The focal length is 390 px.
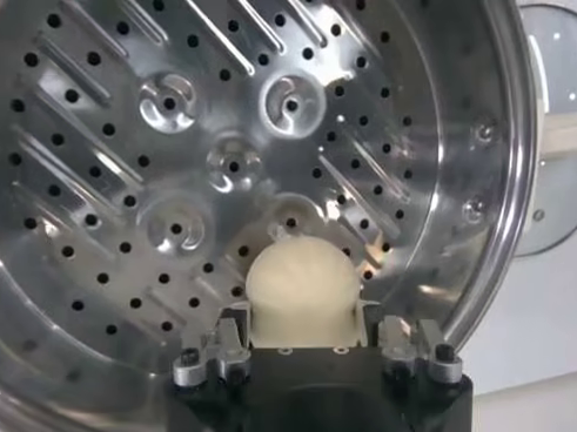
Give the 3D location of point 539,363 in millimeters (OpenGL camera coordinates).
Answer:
(351, -206, -533)

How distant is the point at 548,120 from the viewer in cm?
40.8

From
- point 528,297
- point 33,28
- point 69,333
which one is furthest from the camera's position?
point 528,297

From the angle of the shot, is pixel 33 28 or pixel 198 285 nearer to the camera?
pixel 33 28

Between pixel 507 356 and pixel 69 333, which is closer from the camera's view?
pixel 69 333

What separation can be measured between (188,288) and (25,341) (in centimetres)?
9.0

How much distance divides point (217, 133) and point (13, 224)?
0.124 metres

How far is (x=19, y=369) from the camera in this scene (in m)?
0.179

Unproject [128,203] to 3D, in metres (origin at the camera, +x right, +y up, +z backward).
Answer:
(-0.094, 0.007, -0.226)

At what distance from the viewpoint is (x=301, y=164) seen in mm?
247

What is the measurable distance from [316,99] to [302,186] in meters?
0.054

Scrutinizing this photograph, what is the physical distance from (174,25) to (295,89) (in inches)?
3.02

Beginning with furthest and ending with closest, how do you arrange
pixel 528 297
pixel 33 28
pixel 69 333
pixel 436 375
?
pixel 528 297
pixel 69 333
pixel 33 28
pixel 436 375

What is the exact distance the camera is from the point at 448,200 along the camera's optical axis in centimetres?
24.9

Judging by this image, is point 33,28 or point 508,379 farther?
point 508,379

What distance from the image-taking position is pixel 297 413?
0.126 meters

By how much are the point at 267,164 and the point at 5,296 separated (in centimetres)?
16.2

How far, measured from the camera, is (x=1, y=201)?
0.207 metres

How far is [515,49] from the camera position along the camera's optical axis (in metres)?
0.186

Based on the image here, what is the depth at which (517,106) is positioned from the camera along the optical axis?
196 mm

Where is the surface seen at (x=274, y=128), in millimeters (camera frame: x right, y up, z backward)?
(-9, 53, -239)

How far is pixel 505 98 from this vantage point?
0.652 ft

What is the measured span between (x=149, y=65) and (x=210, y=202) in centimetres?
8.4
